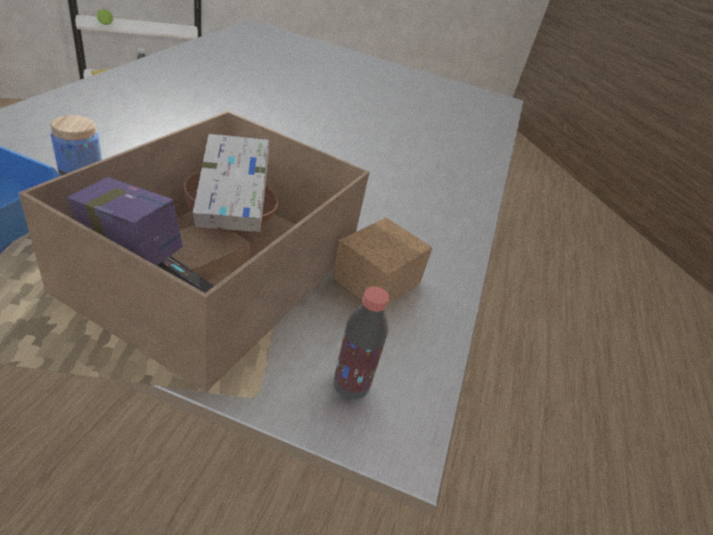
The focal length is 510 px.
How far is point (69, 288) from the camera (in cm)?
70.2
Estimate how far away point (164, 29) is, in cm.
242.4
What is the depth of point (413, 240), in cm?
87.7
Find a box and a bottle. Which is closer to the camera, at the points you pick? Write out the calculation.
Box: at (381, 259), depth ≈ 81.6 cm
Bottle: at (362, 345), depth ≈ 63.1 cm
Depths: 63.1 < 81.6
Answer: bottle
